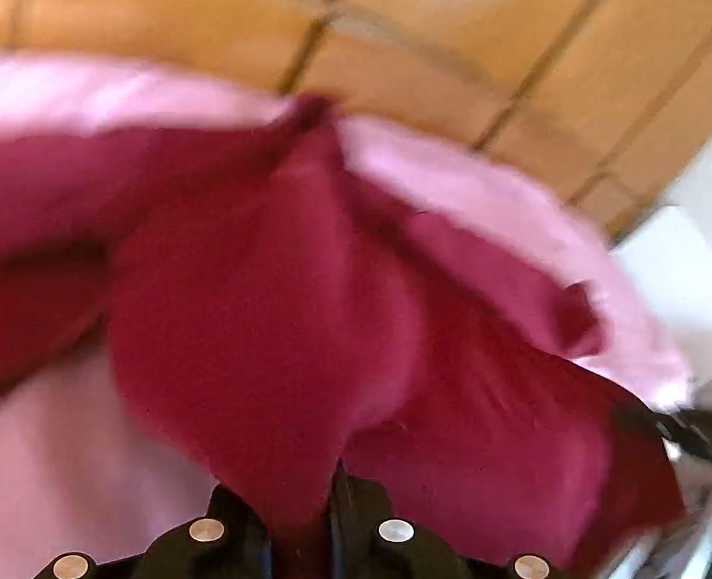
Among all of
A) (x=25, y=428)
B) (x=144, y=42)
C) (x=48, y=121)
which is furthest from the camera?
(x=144, y=42)

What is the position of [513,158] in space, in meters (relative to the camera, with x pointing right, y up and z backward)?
(0.306, 0.255, -0.785)

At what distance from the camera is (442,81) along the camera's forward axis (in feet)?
2.02

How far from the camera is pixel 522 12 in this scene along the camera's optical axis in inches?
21.01

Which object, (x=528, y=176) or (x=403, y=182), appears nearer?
(x=403, y=182)

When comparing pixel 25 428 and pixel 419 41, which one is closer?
pixel 25 428

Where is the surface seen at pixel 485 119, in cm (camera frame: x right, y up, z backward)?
(22.6, 29.3, -69.6)

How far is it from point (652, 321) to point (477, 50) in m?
0.71

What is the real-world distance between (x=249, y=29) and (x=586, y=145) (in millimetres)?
703

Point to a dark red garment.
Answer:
(258, 318)

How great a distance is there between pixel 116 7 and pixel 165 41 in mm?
78

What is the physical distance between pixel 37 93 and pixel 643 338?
1.01m

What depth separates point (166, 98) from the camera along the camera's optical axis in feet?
1.38

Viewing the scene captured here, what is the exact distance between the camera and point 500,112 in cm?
69.2

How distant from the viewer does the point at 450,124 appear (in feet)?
2.26

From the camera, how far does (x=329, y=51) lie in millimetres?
525

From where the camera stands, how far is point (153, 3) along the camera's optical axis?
0.38m

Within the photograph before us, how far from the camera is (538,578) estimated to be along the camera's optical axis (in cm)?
6.2
